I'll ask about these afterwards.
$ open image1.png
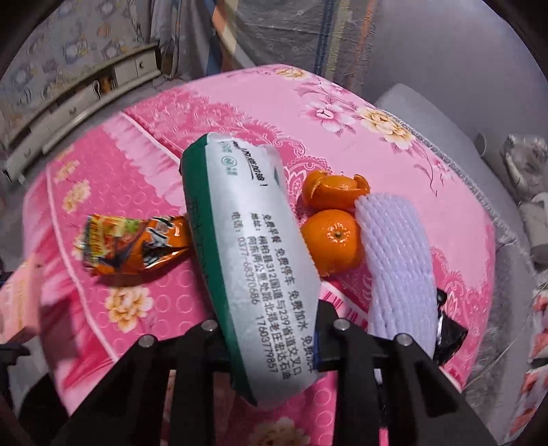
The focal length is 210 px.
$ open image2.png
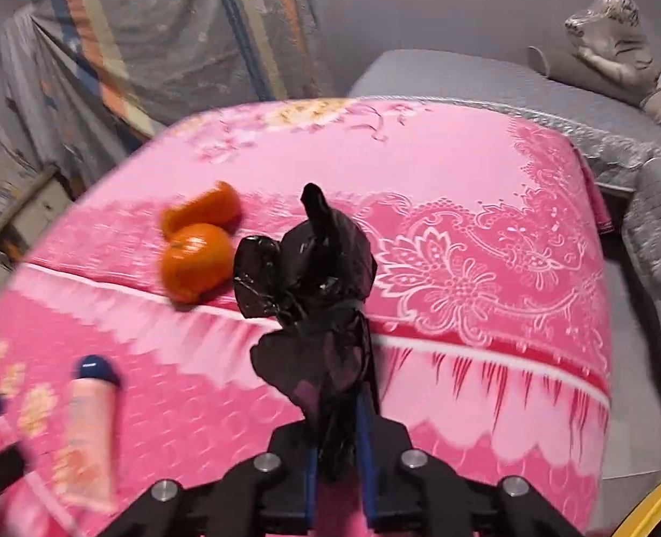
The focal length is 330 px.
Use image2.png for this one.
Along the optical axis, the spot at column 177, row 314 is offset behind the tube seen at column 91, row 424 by 2.9 in.
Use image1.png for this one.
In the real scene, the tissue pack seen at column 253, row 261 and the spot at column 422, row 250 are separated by 5.3 in, point to point.
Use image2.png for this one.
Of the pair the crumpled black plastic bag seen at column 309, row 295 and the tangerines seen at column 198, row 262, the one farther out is the tangerines.
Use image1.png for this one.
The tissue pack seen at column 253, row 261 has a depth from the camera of 3.1 in.
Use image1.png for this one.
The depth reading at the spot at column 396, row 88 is 36.9 in.
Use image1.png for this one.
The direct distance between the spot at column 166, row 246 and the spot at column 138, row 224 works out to 1.2 in.
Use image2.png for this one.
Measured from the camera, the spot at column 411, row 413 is 5.2 in away.
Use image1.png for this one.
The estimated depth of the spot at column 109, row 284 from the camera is 5.6 in.
